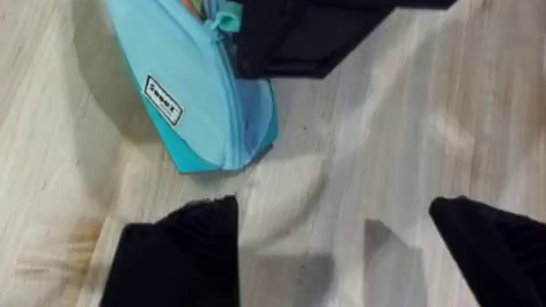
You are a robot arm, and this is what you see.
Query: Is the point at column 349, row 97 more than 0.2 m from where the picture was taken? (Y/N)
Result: Y
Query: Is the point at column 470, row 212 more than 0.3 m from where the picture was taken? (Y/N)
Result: N
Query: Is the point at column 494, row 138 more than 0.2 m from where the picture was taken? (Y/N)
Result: Y
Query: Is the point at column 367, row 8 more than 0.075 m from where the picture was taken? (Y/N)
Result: Y
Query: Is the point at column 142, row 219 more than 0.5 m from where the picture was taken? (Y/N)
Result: N
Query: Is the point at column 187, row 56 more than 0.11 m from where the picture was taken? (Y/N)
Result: Y
